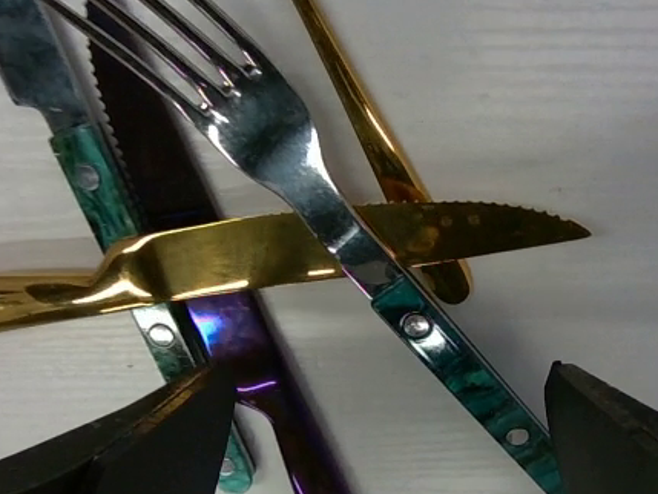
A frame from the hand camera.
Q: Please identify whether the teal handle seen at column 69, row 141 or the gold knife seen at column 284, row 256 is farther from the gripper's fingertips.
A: teal handle
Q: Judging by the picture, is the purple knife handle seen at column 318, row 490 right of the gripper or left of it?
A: left
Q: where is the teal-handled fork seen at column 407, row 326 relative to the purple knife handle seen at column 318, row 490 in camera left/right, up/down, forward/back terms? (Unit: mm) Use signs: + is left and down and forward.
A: [-26, -53, -37]
